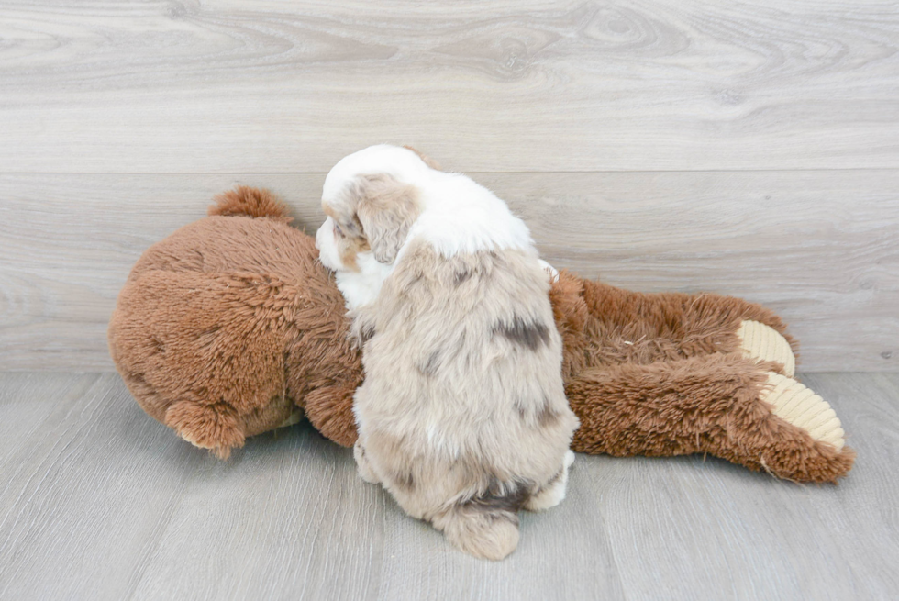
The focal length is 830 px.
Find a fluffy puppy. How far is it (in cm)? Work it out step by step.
Location: (449, 347)
Endpoints: (390, 149), (507, 552)
Size in the image = √((507 - 390)² + (552 - 149)²) = 420 px
True size ≈ 26.3 cm
Depth = focal length × true size / size in the image = 830 × 26.3 / 420 = 52.0 cm
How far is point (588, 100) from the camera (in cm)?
62.8
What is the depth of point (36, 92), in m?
0.633
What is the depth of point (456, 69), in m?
0.619
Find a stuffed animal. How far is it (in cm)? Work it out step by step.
Location: (295, 352)
Endpoints: (114, 314), (829, 407)
Size in the image = √((829 - 114)² + (407 - 314)²) = 721 px
True size ≈ 51.5 cm
Depth = focal length × true size / size in the image = 830 × 51.5 / 721 = 59.3 cm
